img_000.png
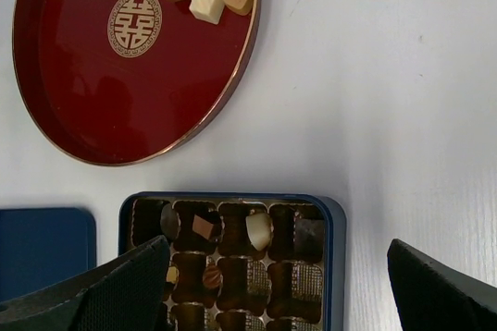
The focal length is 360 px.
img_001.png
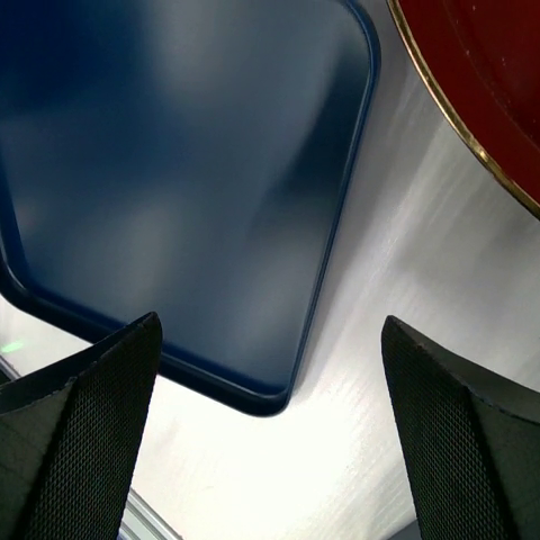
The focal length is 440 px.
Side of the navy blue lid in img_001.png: left.
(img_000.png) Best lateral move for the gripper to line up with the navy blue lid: left.
